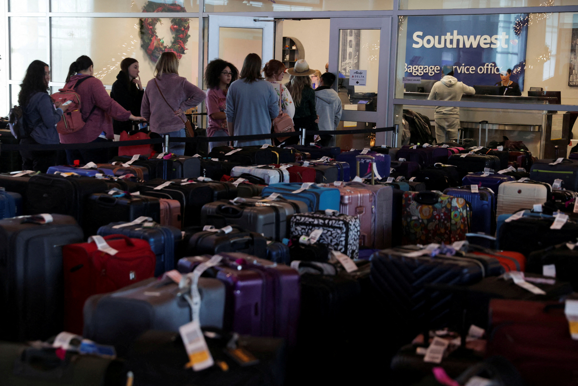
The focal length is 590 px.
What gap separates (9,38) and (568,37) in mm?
10159

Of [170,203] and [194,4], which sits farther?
[194,4]

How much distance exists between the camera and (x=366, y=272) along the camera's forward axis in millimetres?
2645

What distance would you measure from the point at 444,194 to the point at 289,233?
1.42m

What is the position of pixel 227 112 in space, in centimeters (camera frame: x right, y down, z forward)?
(-64, -84, 611)

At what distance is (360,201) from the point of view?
12.9 ft

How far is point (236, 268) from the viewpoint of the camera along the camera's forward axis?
2.24m

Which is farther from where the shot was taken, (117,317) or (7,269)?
(7,269)

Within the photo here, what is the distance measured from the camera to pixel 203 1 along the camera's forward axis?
10.0m

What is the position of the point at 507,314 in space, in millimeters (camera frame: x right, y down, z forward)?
(647, 359, 1736)

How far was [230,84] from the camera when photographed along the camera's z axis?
6.75 m

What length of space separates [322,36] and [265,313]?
12.9 m

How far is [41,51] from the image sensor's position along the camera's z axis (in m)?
11.4

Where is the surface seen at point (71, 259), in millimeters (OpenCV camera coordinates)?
(-958, 292, 2586)

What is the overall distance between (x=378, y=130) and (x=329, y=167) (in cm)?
394

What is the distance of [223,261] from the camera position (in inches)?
90.8

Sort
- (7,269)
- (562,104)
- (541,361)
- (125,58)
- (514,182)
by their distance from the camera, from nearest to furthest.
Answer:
1. (541,361)
2. (7,269)
3. (514,182)
4. (125,58)
5. (562,104)

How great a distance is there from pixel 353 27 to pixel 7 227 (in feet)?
24.8

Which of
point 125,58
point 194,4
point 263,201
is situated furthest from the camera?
point 194,4

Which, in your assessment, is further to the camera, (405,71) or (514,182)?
(405,71)

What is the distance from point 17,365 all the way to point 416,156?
506 centimetres

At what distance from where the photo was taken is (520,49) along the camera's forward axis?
8.29 metres

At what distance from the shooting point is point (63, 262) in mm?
2641
